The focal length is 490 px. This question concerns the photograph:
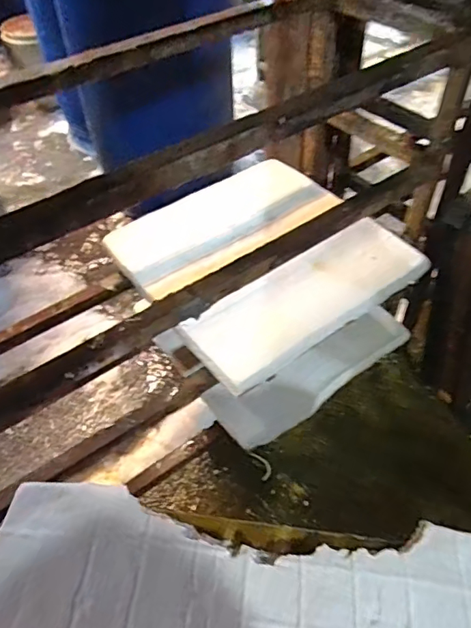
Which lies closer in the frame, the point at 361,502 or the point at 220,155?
the point at 220,155

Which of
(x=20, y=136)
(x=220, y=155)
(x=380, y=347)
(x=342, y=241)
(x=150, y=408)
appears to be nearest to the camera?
(x=220, y=155)

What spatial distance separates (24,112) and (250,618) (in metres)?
2.748

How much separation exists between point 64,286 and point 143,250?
85.0 centimetres

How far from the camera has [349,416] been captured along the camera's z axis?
136.8 cm

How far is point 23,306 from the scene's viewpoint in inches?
69.02

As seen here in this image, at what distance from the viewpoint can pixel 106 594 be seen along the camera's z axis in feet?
1.507

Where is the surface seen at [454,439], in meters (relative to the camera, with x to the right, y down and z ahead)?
(0.637, 0.367, 1.417)

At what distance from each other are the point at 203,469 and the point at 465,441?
2.469ft

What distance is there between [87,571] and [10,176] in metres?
2.054

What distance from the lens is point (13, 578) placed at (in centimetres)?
46.7

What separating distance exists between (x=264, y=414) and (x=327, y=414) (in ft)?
1.265

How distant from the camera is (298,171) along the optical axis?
1.282 m

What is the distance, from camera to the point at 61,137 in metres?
2.367

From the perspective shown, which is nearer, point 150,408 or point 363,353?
point 150,408

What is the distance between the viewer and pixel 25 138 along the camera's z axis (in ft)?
8.048

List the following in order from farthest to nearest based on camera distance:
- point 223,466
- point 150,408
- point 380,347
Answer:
point 223,466, point 380,347, point 150,408

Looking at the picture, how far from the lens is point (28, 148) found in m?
2.396

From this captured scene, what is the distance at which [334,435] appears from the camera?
135.8 cm

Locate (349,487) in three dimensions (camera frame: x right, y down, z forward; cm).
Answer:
(29.5, 44.8, 125.4)

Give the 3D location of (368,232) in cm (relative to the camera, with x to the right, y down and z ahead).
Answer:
(28.9, -17.7, 105.4)

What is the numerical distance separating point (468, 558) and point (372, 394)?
995mm

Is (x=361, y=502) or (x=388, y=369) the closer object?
(x=361, y=502)
